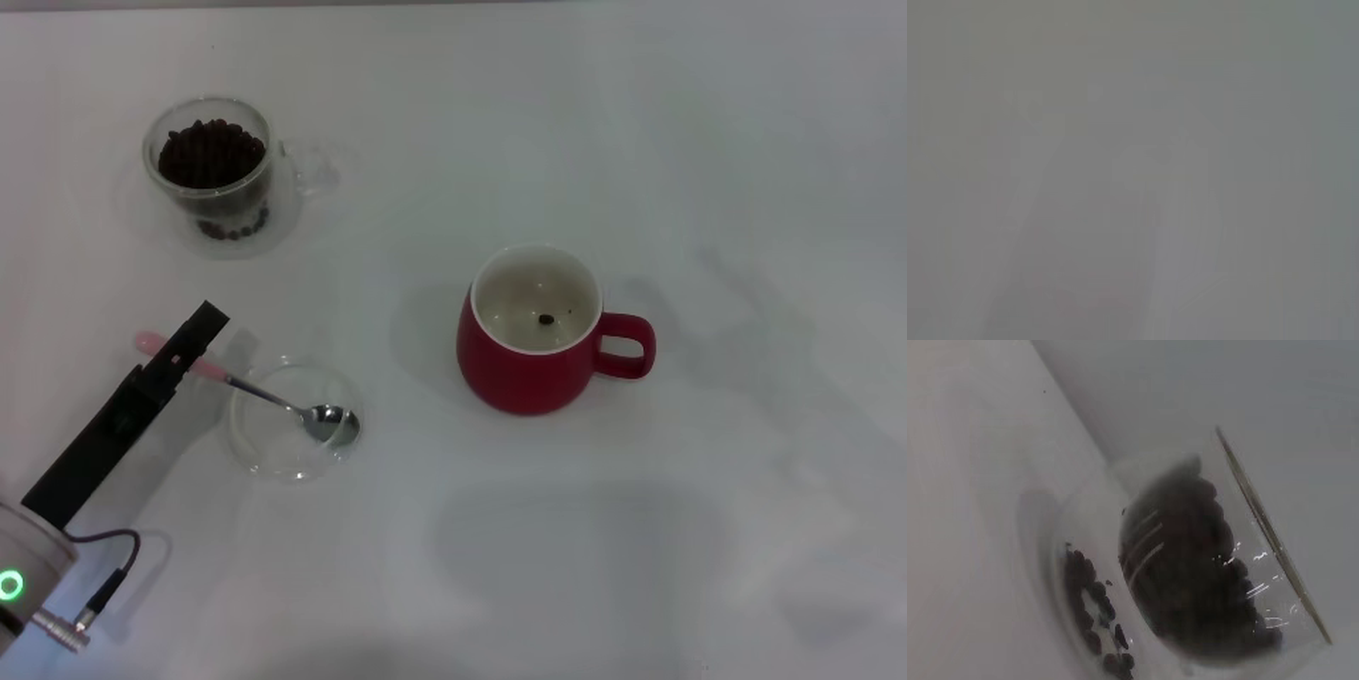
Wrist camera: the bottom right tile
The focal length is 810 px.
1. From where this photo was taken, how far away is the surface at [945, 619] in cm? No need to be exact. Spell it out.
twenty centimetres
2. How far is the surface at [923, 587] from where the picture was taken in cm? No need to be exact. Spell it out.
nineteen centimetres
3. Estimate depth: the surface at [1031, 651]. Answer in cm. No need to be exact. Spell it out.
twenty-four centimetres
4. How far apart, point to point, are the surface at [1024, 650] and the surface at [923, 587] in cm? No need to be exact. Spell it out.
five centimetres
5. What's the camera's distance to the surface at [1314, 360] in cm? No need to be exact. Spell it out.
fifty centimetres
6. Range to the surface at [1024, 650] in cm? No need to be exact. Spell it out.
twenty-three centimetres
7. Next, the distance between the surface at [940, 367] and the surface at [1090, 445]. Answer in cm. No need to be exact. Spell it out.
twenty centimetres
